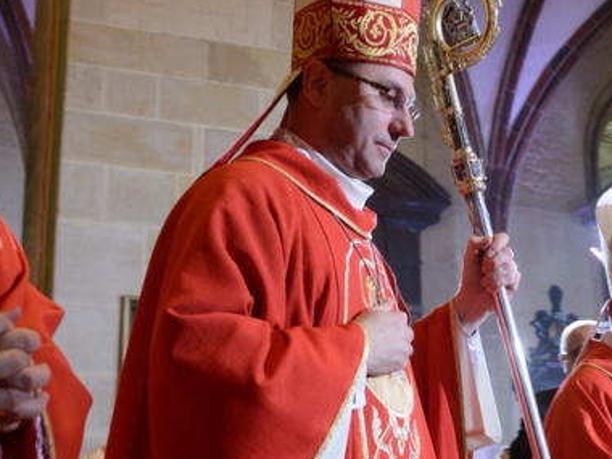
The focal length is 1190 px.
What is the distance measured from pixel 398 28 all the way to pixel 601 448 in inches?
57.2

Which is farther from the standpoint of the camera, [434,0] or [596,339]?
[596,339]

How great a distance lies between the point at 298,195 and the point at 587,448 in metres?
1.52

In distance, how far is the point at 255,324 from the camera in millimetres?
1773

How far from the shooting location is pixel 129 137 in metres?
5.92

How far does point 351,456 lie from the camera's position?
1889 millimetres

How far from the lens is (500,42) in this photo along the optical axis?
14370 mm

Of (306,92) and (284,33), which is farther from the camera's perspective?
(284,33)

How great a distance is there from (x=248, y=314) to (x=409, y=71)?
2.25ft

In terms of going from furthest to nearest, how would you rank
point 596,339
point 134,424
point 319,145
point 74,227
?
point 74,227, point 596,339, point 319,145, point 134,424

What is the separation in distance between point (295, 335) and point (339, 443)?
178 millimetres

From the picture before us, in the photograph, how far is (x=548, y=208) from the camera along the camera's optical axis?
1605cm

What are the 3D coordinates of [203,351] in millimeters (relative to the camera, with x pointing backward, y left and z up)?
(-1732, 150, -180)

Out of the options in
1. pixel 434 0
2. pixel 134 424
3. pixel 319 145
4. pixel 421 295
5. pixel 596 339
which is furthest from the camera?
pixel 421 295

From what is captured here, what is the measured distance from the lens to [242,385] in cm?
171

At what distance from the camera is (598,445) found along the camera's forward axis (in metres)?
3.18

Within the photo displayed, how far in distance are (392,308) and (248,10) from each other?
4.54 metres

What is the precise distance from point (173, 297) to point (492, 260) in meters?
0.74

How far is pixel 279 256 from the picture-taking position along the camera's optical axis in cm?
194

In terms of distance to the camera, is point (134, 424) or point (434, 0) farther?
point (434, 0)

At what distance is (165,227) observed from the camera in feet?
6.97

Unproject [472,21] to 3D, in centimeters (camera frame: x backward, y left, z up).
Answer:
(-261, -36, 45)

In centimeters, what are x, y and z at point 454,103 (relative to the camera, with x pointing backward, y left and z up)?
(-252, -31, 26)
